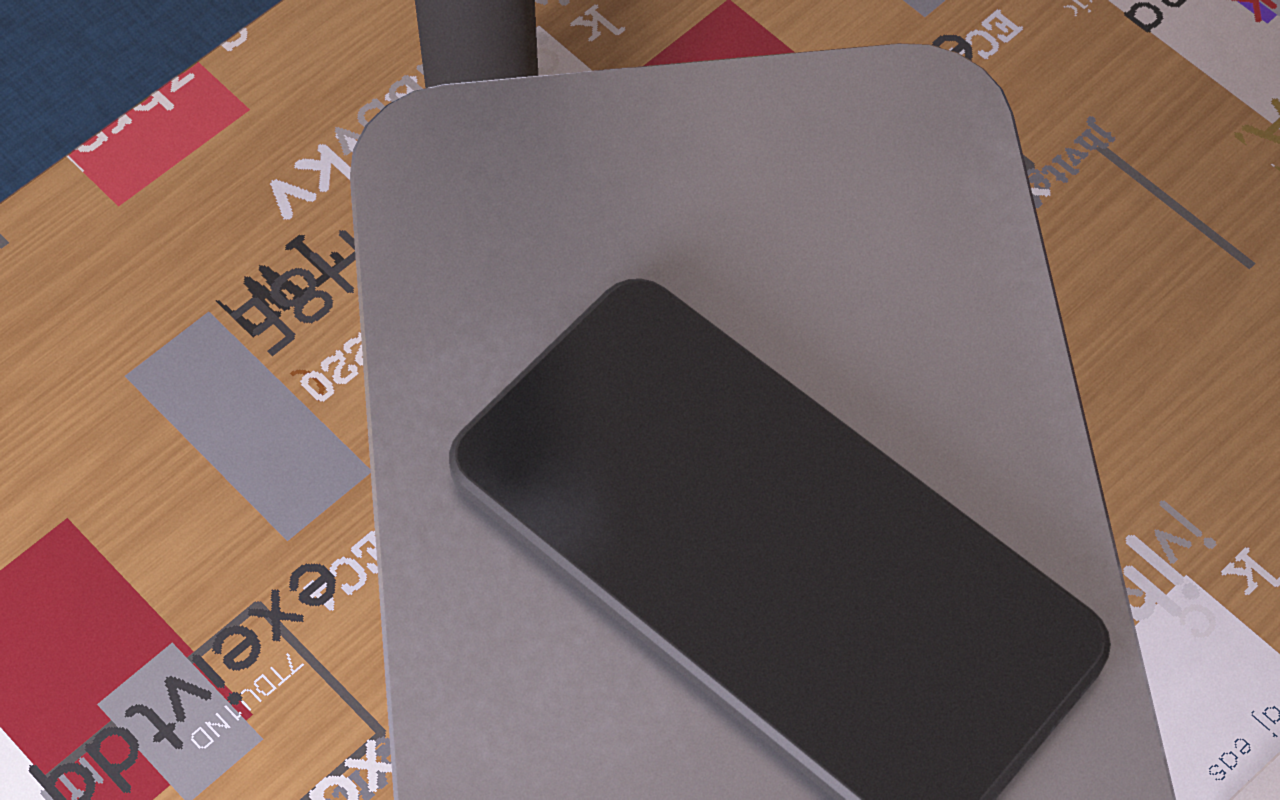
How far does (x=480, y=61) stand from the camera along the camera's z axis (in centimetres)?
76.2

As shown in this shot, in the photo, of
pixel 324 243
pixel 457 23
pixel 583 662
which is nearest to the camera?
pixel 583 662

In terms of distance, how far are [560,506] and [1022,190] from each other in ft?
0.475

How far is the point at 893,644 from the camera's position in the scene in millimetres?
504

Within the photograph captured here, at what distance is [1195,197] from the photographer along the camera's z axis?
87.0 cm

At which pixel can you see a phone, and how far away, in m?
[778,556], 0.513 m

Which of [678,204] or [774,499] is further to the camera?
[678,204]

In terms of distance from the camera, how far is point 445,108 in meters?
0.580

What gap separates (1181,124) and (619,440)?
433 mm

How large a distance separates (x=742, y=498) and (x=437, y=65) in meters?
0.300

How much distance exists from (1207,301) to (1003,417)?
335 millimetres

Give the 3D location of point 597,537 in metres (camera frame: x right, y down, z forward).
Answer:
(-0.009, 0.031, 0.515)

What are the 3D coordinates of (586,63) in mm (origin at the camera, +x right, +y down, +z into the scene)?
(-21, -131, 897)

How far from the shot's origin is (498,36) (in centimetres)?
75.4

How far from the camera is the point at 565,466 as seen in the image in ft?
1.718

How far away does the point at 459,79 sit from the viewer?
0.773 meters

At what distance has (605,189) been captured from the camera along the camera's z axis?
56.9cm
